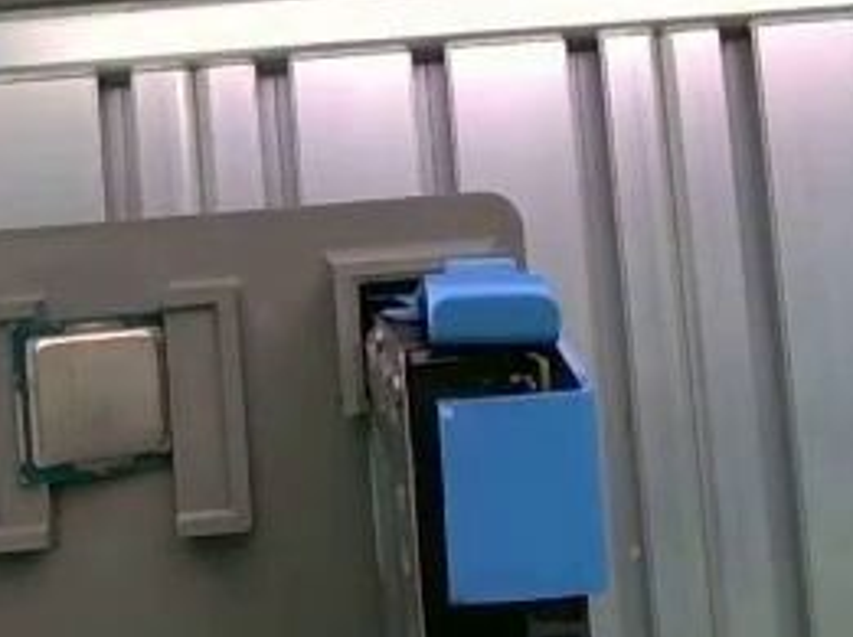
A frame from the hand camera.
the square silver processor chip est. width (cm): 3.1
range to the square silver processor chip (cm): 30.0
